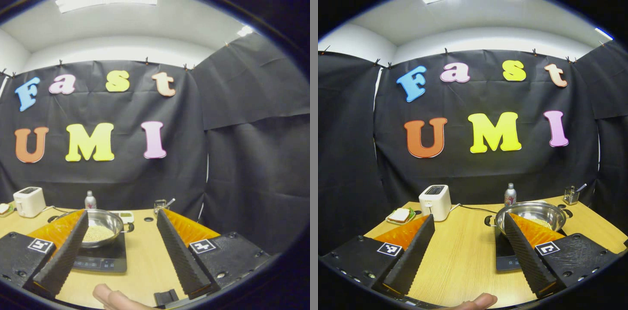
Prompt: Of the two, the pot at (104, 222) and the table at (142, 258), which one is farther back? Answer in JSON.
Response: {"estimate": "pot"}

Prompt: How far from the camera would you say point (120, 79) is? (in cm) Answer in JSON.
Response: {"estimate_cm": 103.2}

Prompt: how far away is point (97, 136) from the camera in this shot
(in cm) Answer in JSON.
Response: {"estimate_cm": 95.6}

Prompt: Between point (43, 77) and the induction cooktop at (102, 258), what's closest to the camera? Answer in JSON.
Response: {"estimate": "induction cooktop at (102, 258)"}

Prompt: Tell which is farther away: point (65, 197) or point (120, 91). Answer in JSON.
Response: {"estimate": "point (120, 91)"}

Prompt: need distance point (120, 79) to the induction cooktop at (102, 258)
(in cm) Answer in JSON.
Response: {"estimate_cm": 136.3}

Prompt: Where along the depth axis is point (15, 149), counting from the camera? (in cm) Answer in JSON.
Response: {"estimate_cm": 68.2}

Prompt: How far from the camera would you say point (45, 140) is? (in cm) Answer in JSON.
Response: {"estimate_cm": 79.7}

